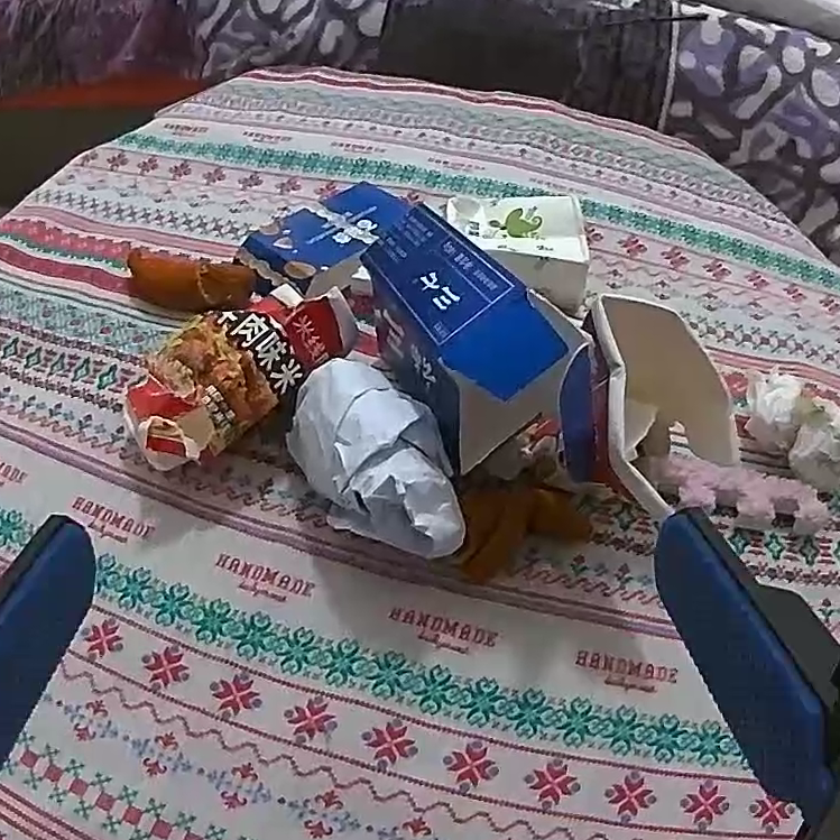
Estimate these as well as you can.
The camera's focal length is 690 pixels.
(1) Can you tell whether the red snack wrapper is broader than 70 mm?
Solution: no
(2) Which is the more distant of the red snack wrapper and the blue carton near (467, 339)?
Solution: the red snack wrapper
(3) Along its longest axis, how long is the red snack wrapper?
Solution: about 97 mm
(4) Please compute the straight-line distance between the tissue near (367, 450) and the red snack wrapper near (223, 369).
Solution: about 73 mm
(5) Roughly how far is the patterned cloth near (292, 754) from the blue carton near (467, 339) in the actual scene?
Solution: about 154 mm
